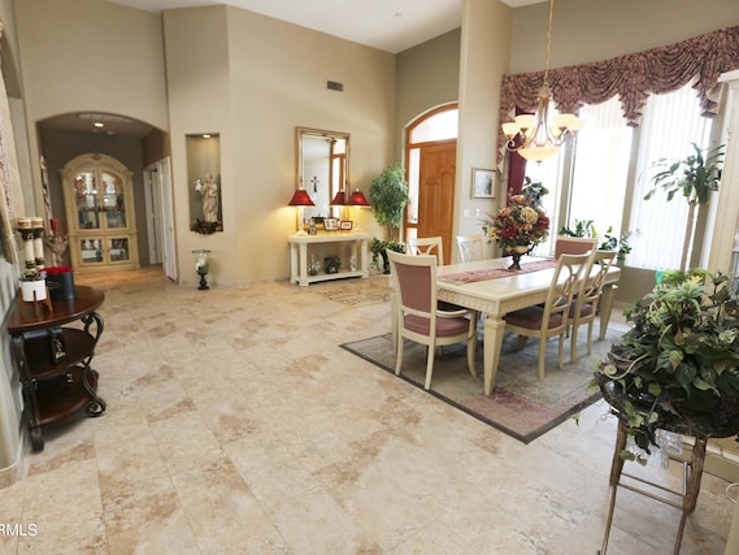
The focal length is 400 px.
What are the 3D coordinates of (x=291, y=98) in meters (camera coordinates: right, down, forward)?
(-1.26, -2.88, 6.44)

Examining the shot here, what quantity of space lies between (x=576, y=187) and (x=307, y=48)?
465 cm

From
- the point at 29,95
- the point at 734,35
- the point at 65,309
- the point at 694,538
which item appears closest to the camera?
the point at 694,538

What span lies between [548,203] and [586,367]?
317 cm

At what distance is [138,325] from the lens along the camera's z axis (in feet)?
14.5

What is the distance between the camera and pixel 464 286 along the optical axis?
3089 millimetres

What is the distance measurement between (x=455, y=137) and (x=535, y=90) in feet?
4.82

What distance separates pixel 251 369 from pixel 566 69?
536 cm

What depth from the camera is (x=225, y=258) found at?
6262mm

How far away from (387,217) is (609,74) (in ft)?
12.4

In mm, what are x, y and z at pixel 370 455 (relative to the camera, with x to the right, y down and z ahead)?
(6, 999, 2258)

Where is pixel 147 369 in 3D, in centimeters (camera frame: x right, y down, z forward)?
(-185, 77, 331)

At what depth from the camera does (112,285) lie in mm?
6425

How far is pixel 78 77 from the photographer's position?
17.3ft

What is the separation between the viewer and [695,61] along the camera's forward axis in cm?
427

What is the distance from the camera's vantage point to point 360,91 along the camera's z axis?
7225mm

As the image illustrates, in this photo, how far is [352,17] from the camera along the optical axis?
602 centimetres

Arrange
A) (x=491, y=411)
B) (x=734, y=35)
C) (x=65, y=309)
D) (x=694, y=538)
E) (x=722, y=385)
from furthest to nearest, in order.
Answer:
1. (x=734, y=35)
2. (x=491, y=411)
3. (x=65, y=309)
4. (x=694, y=538)
5. (x=722, y=385)

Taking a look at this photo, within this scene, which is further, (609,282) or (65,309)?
(609,282)

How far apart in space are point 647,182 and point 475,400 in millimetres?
3943

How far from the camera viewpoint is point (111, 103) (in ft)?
18.2

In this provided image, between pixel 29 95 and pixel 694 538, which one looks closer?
pixel 694 538
